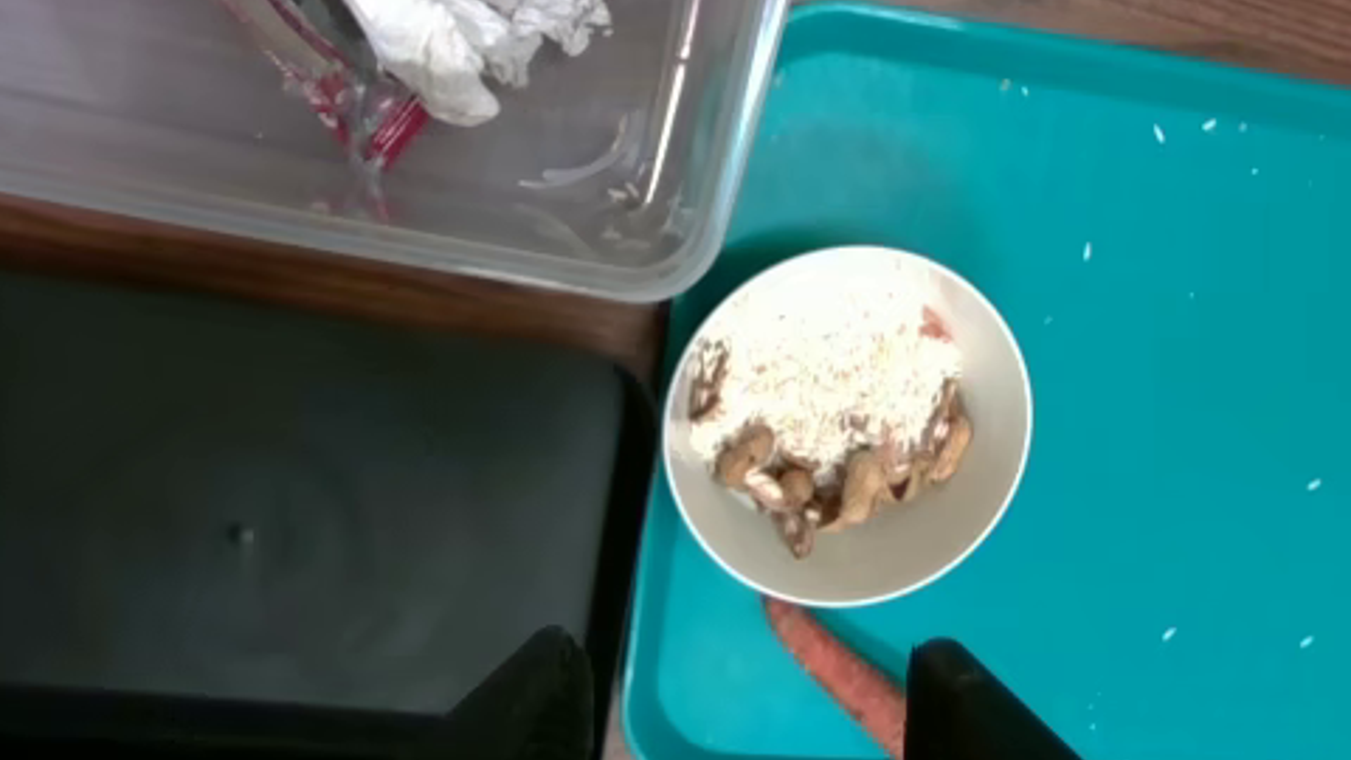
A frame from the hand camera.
[request] Is the teal serving tray seen at (1270, 251) most distant from the right or left edge of the photo?
[1] left
[2] right
[reply] 1
[request] If the bowl seen at (882, 558) were nudged away from the picture's centre line, which way would it travel, left or right?
[1] left
[2] right
[reply] 2
